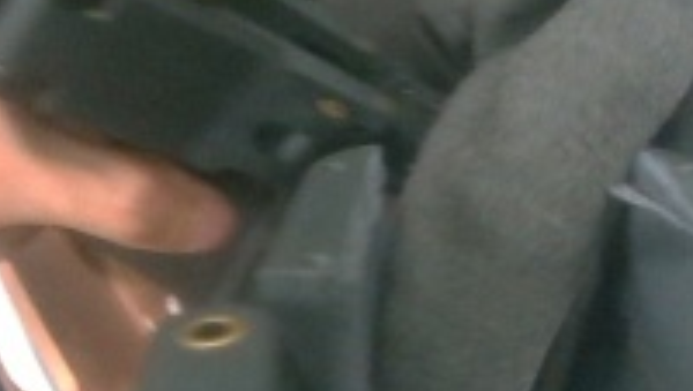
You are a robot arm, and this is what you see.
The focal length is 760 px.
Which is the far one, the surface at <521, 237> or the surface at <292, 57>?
the surface at <292, 57>
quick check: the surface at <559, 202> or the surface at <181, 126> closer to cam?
the surface at <559, 202>
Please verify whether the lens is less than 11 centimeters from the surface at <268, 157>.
no
